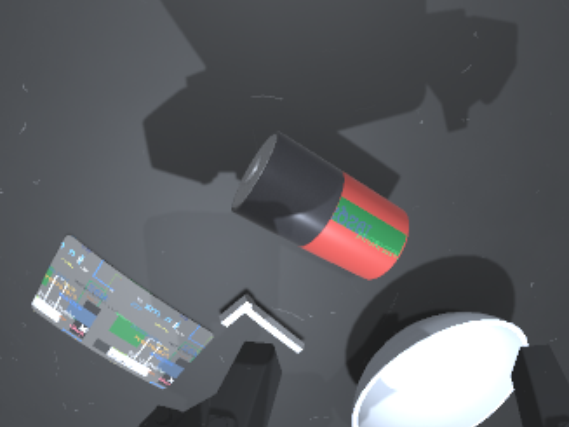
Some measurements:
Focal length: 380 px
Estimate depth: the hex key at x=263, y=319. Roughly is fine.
17 cm.
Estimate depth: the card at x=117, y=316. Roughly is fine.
17 cm.
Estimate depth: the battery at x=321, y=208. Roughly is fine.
13 cm.
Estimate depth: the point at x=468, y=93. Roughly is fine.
15 cm.
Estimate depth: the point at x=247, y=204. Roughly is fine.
12 cm.
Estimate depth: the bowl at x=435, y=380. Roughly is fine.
21 cm.
